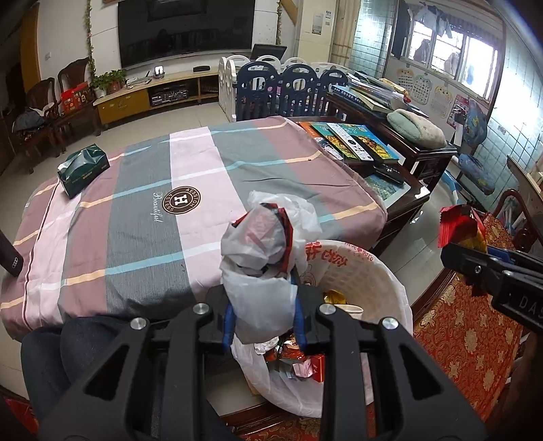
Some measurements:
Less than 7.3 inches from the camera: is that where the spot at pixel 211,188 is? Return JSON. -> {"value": false}
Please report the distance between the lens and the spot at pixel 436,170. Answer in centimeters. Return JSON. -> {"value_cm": 72.2}
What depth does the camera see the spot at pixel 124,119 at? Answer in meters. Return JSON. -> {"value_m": 1.871}
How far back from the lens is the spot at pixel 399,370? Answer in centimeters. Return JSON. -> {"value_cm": 4.0}
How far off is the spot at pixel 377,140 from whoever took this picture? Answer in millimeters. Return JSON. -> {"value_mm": 626}
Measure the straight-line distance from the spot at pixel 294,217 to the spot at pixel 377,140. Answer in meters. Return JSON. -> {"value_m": 0.702}
